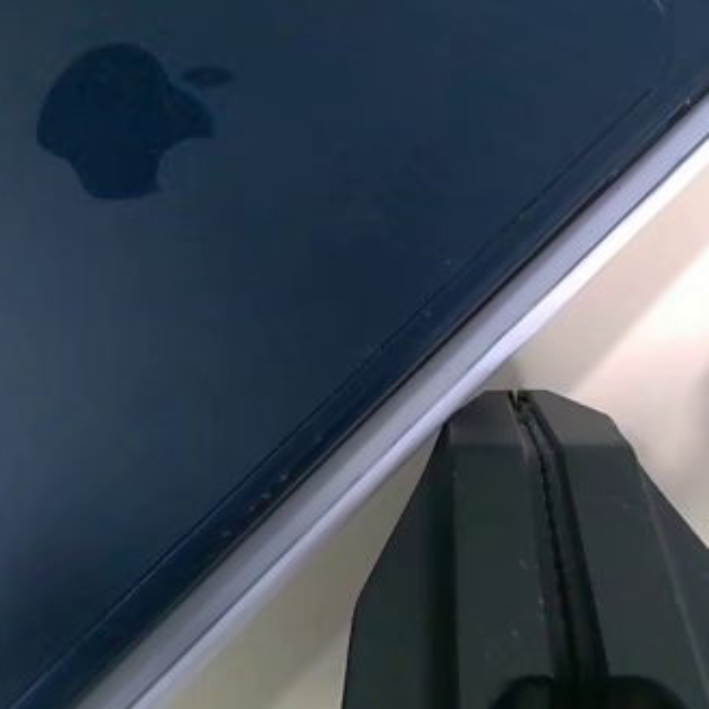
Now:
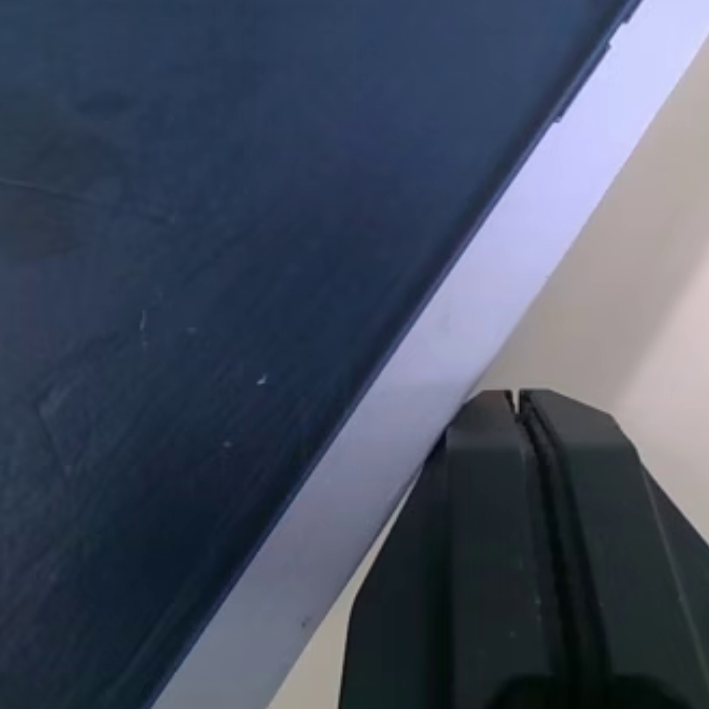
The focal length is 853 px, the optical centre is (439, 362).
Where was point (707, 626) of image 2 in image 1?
on the gripper
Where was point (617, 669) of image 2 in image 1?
on the gripper
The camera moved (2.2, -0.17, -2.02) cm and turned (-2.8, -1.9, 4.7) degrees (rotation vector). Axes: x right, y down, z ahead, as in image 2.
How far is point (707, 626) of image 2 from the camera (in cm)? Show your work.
Match in image 1: it moves with the camera, so can't triangulate
Depth by eye ≈ 6.4 cm
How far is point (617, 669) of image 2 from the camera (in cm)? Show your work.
Match in image 1: it moves with the camera, so can't triangulate
Depth by eye ≈ 5.9 cm
